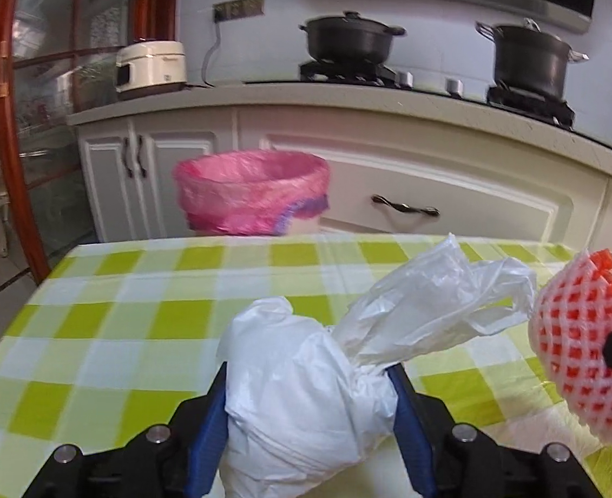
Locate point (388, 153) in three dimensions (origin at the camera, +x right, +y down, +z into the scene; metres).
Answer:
(0.148, -0.177, 0.580)

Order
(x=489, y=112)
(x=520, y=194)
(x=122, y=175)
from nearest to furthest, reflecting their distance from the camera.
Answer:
(x=489, y=112), (x=520, y=194), (x=122, y=175)

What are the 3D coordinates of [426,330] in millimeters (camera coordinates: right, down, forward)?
(40, 26, 104)

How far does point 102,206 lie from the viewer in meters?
1.07

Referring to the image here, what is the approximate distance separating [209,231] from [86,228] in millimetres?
1194

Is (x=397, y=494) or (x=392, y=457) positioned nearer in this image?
(x=397, y=494)

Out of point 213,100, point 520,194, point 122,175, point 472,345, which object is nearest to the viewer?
point 472,345

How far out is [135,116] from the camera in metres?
0.81

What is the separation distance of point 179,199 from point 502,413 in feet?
1.56

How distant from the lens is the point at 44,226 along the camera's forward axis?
3.509 feet

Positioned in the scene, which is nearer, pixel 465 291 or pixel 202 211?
pixel 465 291

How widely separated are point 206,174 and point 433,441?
58.7cm

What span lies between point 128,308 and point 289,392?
0.28 meters

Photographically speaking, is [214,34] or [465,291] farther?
[214,34]

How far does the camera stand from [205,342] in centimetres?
26.8

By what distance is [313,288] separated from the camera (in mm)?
344

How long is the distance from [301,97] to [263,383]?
57.8 cm

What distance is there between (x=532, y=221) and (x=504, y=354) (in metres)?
0.36

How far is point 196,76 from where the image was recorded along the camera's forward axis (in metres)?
1.33

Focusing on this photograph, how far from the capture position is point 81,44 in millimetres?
977

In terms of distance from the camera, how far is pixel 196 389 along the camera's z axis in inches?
8.78

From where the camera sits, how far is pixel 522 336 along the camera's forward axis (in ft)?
0.91

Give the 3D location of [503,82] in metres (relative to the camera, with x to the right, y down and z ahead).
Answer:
(0.446, -0.400, 0.603)
